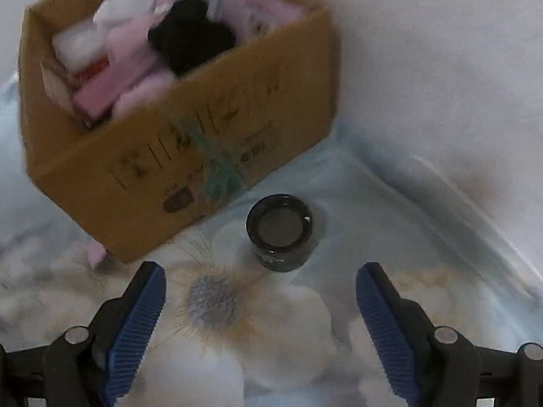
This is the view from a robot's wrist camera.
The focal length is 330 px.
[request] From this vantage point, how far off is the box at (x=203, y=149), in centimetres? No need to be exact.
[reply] Approximately 16 centimetres
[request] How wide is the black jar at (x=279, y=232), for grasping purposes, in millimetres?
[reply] Approximately 35 millimetres
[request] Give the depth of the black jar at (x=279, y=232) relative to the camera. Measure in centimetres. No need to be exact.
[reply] Approximately 18 centimetres
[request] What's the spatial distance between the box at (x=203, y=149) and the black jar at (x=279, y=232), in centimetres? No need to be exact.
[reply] Approximately 6 centimetres
